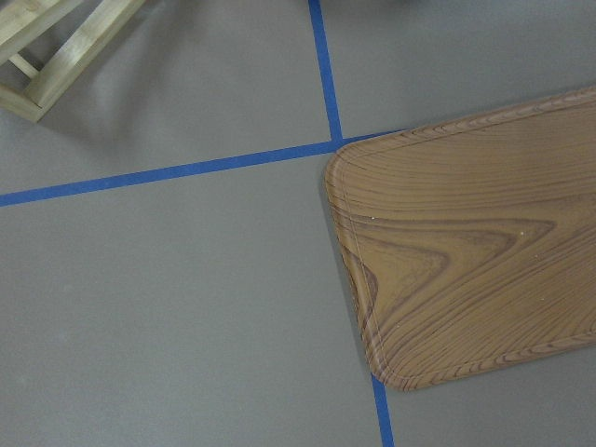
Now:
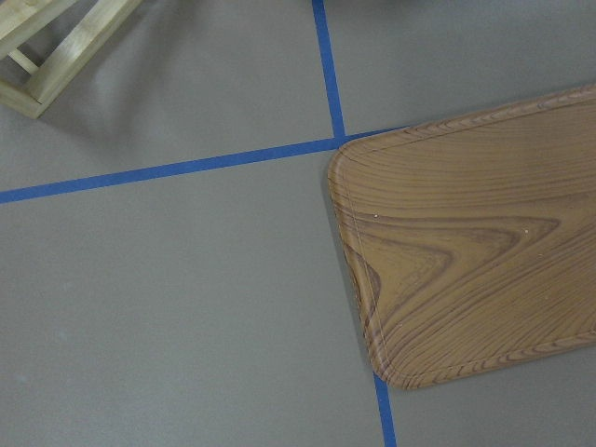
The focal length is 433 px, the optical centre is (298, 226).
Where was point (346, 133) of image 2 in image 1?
[344, 136]
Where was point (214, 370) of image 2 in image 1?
[213, 371]
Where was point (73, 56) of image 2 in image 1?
[73, 60]
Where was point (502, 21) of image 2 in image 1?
[498, 25]
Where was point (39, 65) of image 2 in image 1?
[39, 69]
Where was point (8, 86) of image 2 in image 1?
[9, 90]
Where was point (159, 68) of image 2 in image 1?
[158, 72]
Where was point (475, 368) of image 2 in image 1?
[472, 369]
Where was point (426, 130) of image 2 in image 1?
[422, 133]
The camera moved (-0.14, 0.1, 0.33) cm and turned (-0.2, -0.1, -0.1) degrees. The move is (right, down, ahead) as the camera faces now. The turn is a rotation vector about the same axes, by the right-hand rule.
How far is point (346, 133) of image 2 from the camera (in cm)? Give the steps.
In image 1: (344, 136)
Lens distortion: small
With the camera's turn undone = (344, 136) rotated by (0.2, 0.1, 0.1) degrees = (345, 134)
Parallax in x = 345 - 346 = -1 px, too small to triangulate
Depth ~ 37.6 cm
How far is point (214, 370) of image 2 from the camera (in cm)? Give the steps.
In image 1: (213, 371)
Lens distortion: small
With the camera's turn undone = (213, 371) rotated by (0.2, 0.1, 0.1) degrees = (214, 369)
Parallax in y = 369 - 370 = -1 px, too small to triangulate
Depth ~ 37.0 cm
